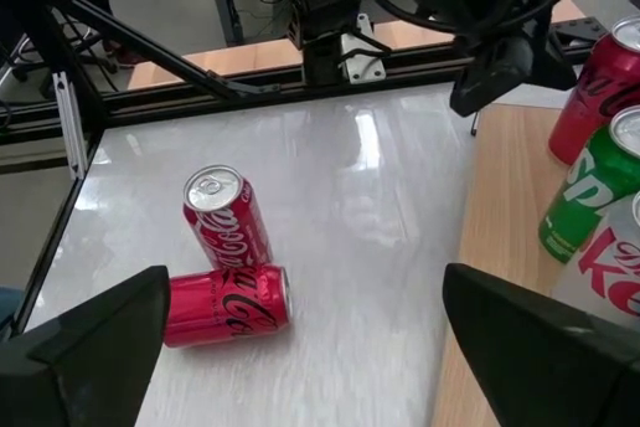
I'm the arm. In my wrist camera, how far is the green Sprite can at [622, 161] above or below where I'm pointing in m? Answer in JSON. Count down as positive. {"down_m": -0.003}
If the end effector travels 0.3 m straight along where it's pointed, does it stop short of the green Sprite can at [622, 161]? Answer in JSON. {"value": false}
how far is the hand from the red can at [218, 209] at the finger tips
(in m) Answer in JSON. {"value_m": 0.228}
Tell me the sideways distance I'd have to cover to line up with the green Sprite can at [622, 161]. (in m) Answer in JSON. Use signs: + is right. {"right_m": 0.213}
